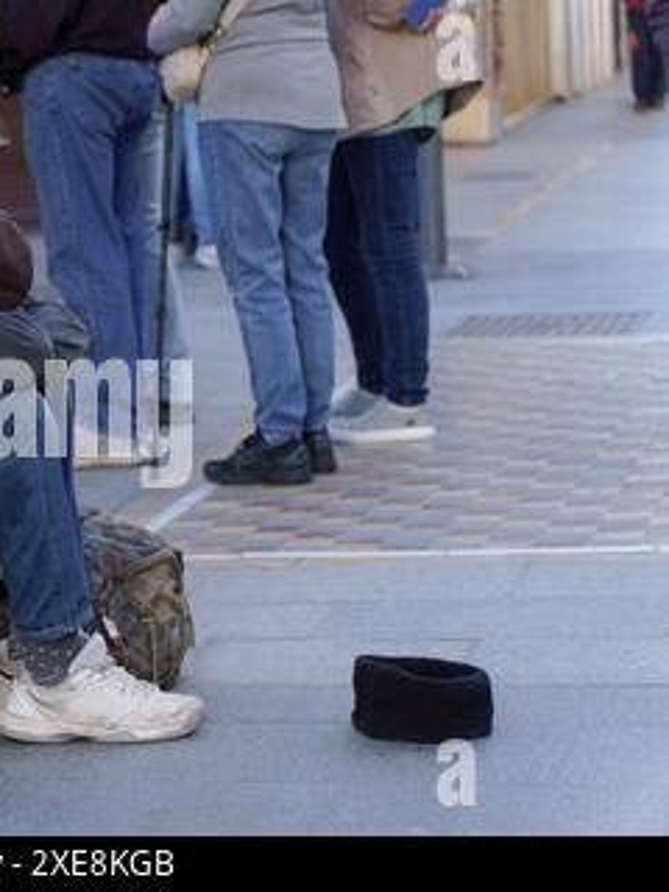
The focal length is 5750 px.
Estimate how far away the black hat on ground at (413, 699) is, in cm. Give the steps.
Opposite edges: (352, 697), (494, 703)
True span: about 26.2 cm
Span in the image = sqrt((494 - 352)^2 + (703 - 697)^2) = 142 px
Distance from the camera = focal length * true span / span in the image = 5750 * 26.2 / 142 = 1060.9 cm
